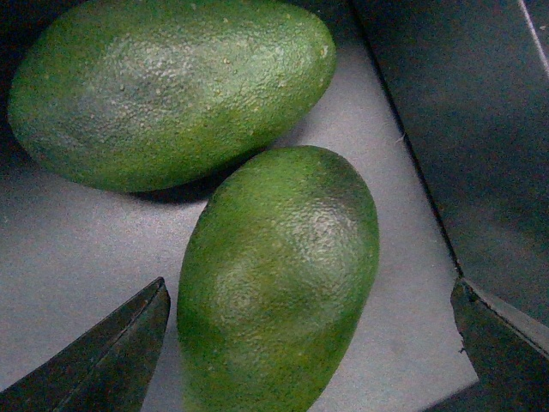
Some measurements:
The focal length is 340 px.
1. distance the avocado at (279, 284) and the surface at (357, 246)
Tell me briefly.
I'd say 2.4 centimeters.
2. Distance, the surface at (260, 353) to the surface at (510, 79)? Tell me briefly.
Around 10.5 centimeters, point to point.
3. Using depth, how far is the surface at (368, 378) from the surface at (221, 346)? Tell me briefly.
It's about 8.1 centimeters.
4. How far back from the lens is the avocado at (279, 284)? Tell me briefly.
About 8.6 centimeters.
5. Let me know how far beyond the surface at (510, 79) the surface at (368, 378) sits along the viewing direction. Tell me briefly.
Something like 4.0 centimeters.
6. What's the range from the camera to the surface at (357, 246)? Tell me briefly.
I'd say 9.2 centimeters.
7. what is distance of the surface at (162, 130) to the camera
Tell me briefly.
It's roughly 8.9 centimeters from the lens.
